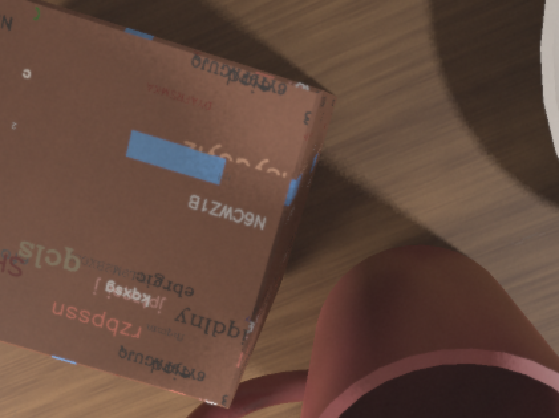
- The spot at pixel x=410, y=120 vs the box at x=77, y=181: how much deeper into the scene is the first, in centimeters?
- 8.3 centimeters.
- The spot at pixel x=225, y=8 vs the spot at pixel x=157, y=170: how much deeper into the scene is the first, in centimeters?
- 8.6 centimeters.
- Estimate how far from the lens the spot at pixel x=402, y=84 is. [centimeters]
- 20.0 centimeters.
